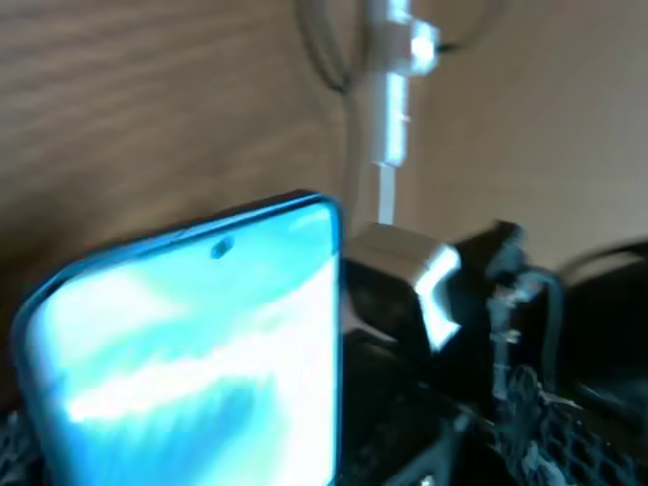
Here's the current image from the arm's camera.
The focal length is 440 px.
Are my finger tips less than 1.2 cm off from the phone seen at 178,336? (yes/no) No.
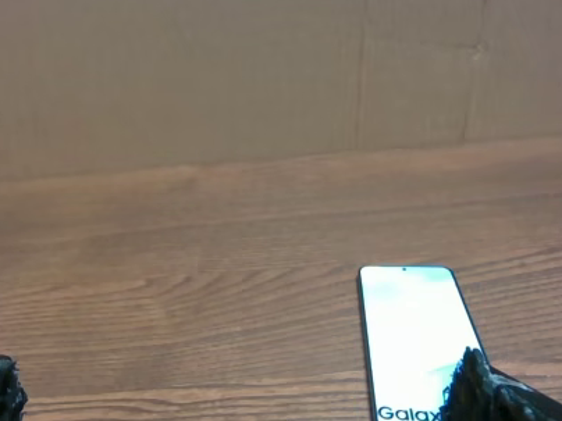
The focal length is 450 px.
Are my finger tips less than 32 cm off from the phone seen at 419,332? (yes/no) Yes.
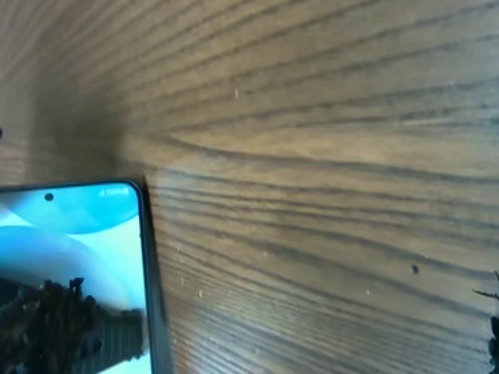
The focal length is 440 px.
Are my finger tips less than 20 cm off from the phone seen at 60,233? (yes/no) Yes.
